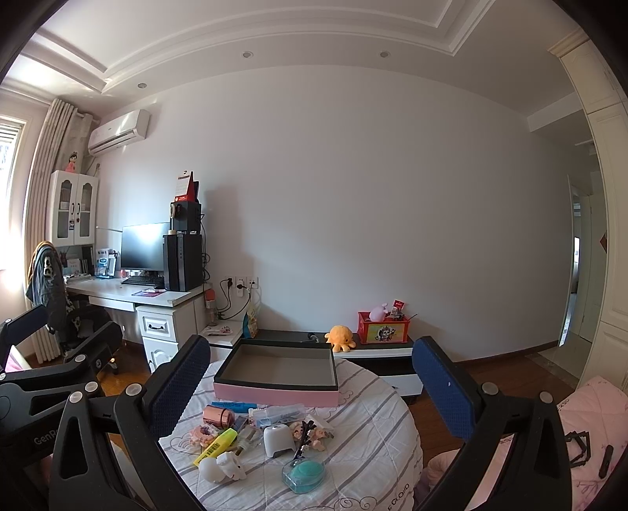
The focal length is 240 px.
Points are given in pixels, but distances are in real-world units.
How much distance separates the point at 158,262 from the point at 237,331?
795 mm

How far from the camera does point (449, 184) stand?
5.232 ft

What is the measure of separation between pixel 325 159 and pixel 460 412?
1.761m

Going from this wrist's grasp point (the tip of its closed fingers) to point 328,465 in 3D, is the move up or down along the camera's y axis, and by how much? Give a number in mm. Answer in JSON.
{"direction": "down", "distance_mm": 288}

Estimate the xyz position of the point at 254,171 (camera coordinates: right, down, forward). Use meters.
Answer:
(-0.402, -0.709, 1.632)

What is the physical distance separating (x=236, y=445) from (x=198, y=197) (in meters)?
1.738

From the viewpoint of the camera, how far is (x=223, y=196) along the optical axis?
165.3cm

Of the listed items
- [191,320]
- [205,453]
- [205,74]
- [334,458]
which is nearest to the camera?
[205,453]

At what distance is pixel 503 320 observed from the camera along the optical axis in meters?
1.672

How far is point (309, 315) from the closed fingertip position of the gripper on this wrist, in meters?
1.605

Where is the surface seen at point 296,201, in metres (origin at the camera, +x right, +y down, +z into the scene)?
(-0.087, -0.474, 1.643)

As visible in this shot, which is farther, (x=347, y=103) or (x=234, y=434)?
(x=347, y=103)

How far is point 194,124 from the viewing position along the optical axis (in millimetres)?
1605

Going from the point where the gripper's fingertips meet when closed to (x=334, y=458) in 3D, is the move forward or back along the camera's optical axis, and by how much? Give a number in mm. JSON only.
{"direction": "forward", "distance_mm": 191}

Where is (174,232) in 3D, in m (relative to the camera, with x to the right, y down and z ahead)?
(-0.857, -0.231, 1.362)

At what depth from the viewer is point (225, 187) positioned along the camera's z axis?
164.7cm

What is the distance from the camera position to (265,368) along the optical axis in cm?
63.1

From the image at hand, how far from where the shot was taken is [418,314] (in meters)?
1.690

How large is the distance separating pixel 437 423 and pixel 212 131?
2.627 metres

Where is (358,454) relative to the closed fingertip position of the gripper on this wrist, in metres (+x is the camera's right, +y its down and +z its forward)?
(0.083, 0.285, 0.195)

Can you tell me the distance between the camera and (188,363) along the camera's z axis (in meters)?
0.088

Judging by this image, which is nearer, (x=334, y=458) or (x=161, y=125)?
(x=334, y=458)

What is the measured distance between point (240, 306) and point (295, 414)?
1387mm

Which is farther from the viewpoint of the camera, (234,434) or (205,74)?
(205,74)

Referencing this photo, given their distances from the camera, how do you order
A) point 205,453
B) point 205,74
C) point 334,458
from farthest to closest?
point 205,74
point 334,458
point 205,453

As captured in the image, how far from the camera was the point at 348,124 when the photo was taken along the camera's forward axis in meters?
1.580

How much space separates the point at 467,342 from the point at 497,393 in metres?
2.182
